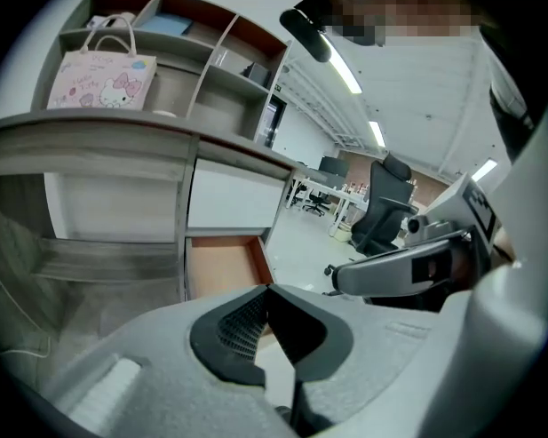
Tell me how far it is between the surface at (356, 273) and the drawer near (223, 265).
Approximately 12.0 inches.
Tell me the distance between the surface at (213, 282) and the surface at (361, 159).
Approximately 213.2 inches.
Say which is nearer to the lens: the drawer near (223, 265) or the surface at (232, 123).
The drawer near (223, 265).
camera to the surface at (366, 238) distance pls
Approximately 29.6 inches.
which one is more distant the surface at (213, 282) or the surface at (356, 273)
The surface at (213, 282).
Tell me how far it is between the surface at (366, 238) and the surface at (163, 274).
Approximately 40.5 inches.
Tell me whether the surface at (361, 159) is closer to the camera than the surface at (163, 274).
No.
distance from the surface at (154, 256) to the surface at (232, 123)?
Approximately 24.6 inches.
